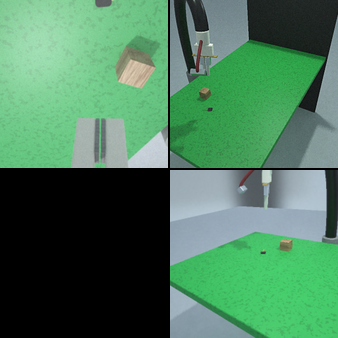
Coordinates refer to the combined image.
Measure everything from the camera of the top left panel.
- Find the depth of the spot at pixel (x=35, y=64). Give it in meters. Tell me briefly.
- 0.351m, roughly.
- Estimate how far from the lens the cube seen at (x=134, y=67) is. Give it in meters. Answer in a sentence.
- It's 0.294m away.
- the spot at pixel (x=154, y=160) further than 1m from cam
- yes
